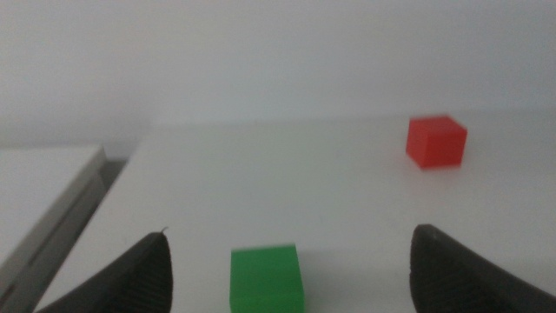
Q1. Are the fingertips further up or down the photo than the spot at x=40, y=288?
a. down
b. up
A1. b

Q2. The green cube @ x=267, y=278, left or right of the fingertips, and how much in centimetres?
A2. left by 1.2 cm

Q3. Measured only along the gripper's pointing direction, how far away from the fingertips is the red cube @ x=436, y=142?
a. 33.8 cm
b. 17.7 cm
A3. a

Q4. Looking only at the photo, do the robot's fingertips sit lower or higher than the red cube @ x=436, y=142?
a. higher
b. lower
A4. b

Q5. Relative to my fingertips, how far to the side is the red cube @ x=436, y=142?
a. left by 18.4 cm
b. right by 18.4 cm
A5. b

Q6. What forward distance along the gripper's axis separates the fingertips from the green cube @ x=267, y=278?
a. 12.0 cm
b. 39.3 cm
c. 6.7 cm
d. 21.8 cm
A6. a

